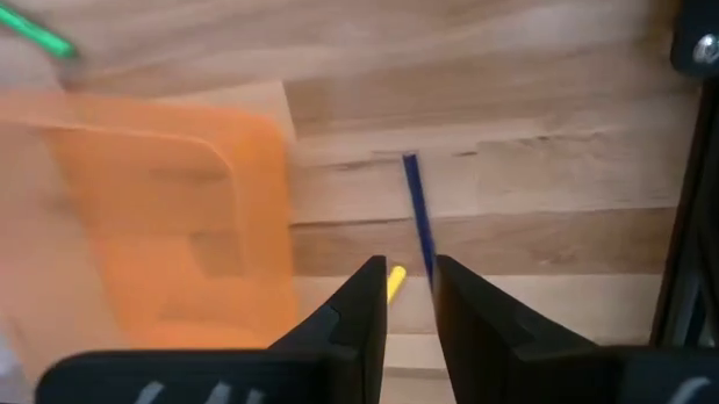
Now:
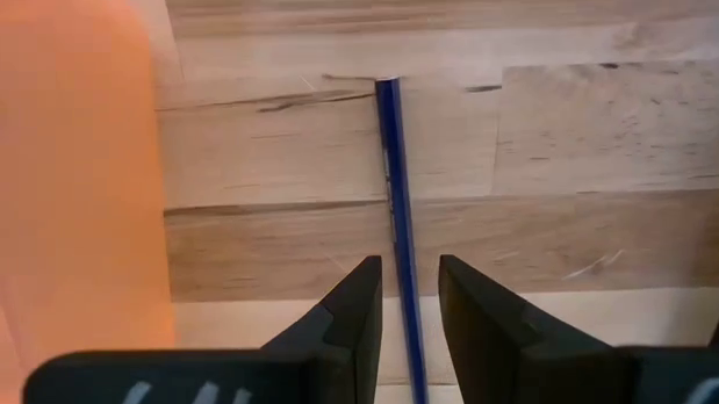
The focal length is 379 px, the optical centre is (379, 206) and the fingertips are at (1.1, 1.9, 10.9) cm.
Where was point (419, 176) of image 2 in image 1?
[434, 204]
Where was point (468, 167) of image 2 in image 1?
[463, 198]
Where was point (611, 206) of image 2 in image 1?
[560, 219]
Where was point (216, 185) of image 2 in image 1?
[316, 210]
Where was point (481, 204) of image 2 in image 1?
[473, 219]
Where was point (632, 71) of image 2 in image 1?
[558, 140]
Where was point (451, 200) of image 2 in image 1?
[454, 217]
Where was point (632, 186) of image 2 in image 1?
[572, 207]
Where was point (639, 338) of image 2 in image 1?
[596, 311]
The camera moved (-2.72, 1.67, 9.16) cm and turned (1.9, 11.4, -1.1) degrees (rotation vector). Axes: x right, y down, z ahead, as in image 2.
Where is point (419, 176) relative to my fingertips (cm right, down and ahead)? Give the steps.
In image 1: (434, 204)
Lens distortion: small
Without the rotation = (434, 204) rotated by (-1.9, -11.4, 1.1) degrees = (358, 217)
Shift in x = 358 - 419 = -61 px
Pixels from centre = 358 - 379 = -21 px
Depth = (focal length * move right - pixels from centre * move ahead) / shift = (379 * (-2.72) - (-21) * 9.16) / (-61) = (-1030.88 - (-192.36)) / (-61) = -838.52 / (-61) = 13.7 cm
Right of the camera = (x - centre x) * depth / focal length = (419 - 379) * 13.7 / 379 = 1.4 cm
Down from the camera = (y - centre y) * depth / focal length = (176 - 206) * 13.7 / 379 = -1.1 cm
From the fingertips = (right, down, depth) - fingertips = (1.4, -1.1, 13.7) - (1.1, 1.9, 10.9) = (0.3, -3.0, 2.8) cm
Would closing now pinch that exact spot? no
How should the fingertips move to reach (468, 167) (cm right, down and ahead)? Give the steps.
In image 1: (463, 198)
Lens distortion: small
Without the rotation = (463, 198) rotated by (-1.9, -11.4, 1.1) degrees = (386, 212)
Shift in x = 386 - 468 = -82 px
Pixels from centre = 386 - 379 = 7 px
Depth = (focal length * move right - pixels from centre * move ahead) / shift = (379 * (-2.72) - 7 * 9.16) / (-82) = (-1030.88 - 64.12) / (-82) = -1095 / (-82) = 13.4 cm
Right of the camera = (x - centre x) * depth / focal length = (468 - 379) * 13.4 / 379 = 3.1 cm
Down from the camera = (y - centre y) * depth / focal length = (167 - 206) * 13.4 / 379 = -1.4 cm
From the fingertips = (right, down, depth) - fingertips = (3.1, -1.4, 13.4) - (1.1, 1.9, 10.9) = (2.0, -3.3, 2.5) cm
Would closing now pinch that exact spot? no
